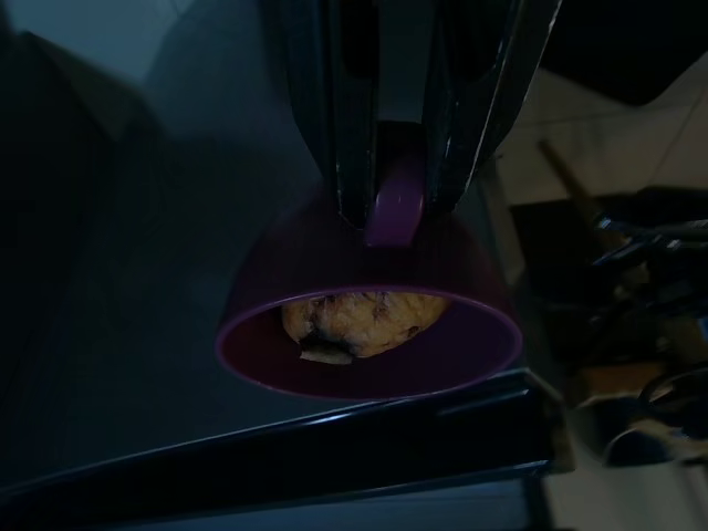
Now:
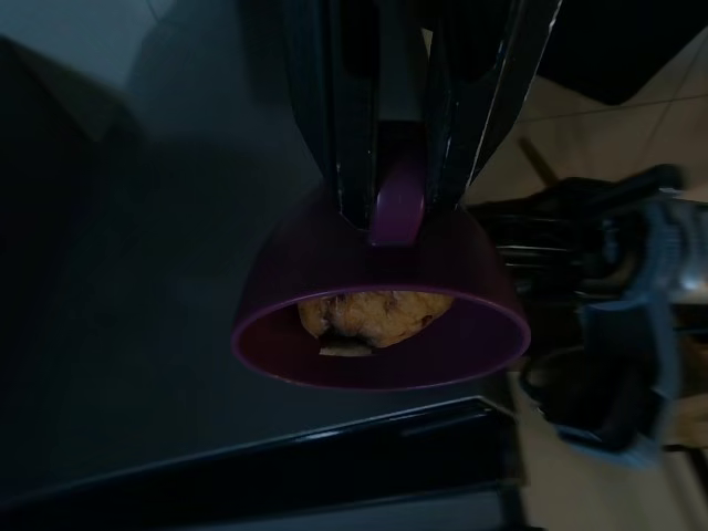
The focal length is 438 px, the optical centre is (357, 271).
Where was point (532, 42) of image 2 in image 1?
on the gripper
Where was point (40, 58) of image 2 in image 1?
[61, 53]
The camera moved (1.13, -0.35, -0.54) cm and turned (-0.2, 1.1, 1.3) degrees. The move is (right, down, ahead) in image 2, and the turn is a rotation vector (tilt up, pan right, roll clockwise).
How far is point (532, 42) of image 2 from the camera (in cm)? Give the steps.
Same point in image 1: it moves with the camera, so can't triangulate
Depth by eye ≈ 6.5 cm
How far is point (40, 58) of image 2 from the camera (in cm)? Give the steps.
Same point in image 1: (61, 53)
Lens distortion: small
Corrected for the turn = (61, 53) rotated by (0.2, -1.1, -1.3) degrees = (43, 55)
Shift in x = 43 - 40 = 3 px, too small to triangulate
Depth by eye ≈ 87.8 cm
